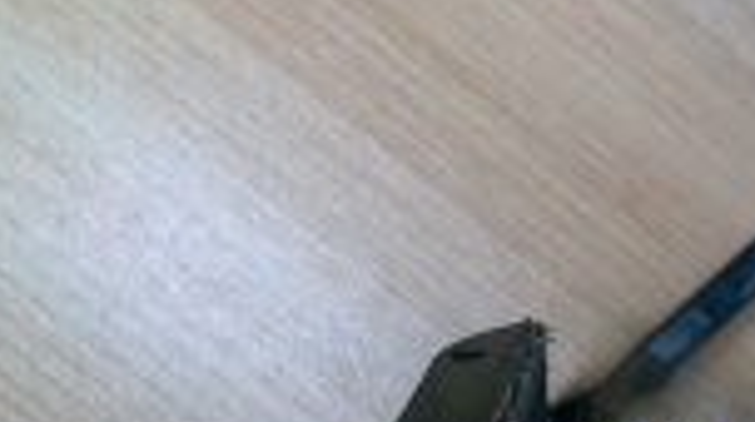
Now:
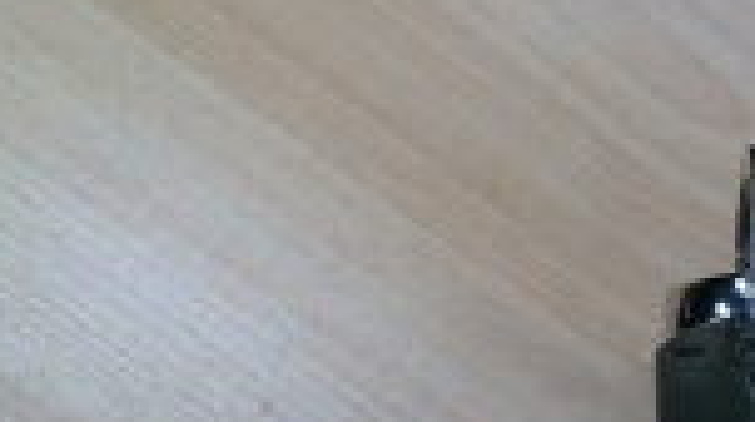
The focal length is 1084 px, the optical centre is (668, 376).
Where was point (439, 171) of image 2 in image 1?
[546, 164]
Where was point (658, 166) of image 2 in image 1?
out of view
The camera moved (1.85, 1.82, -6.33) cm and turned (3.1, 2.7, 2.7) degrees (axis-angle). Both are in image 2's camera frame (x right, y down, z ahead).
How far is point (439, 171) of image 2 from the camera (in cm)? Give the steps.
Same point in image 1: (546, 164)
Lens distortion: small
Corrected for the turn = (546, 164) rotated by (-3.1, -2.7, -2.7) degrees = (487, 230)
Shift in y = 230 - 171 = 59 px
Pixels from centre = 230 - 376 = -146 px
Depth = (focal length * move down - pixels from centre * move ahead) / shift = (1084 * 1.82 - (-146) * (-6.33)) / 59 = (1972.88 - 924.18) / 59 = 1048.7 / 59 = 17.8 cm
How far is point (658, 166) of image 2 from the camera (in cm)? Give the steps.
Same point in image 1: out of view, so can't triangulate
Depth by eye ~ 17.6 cm
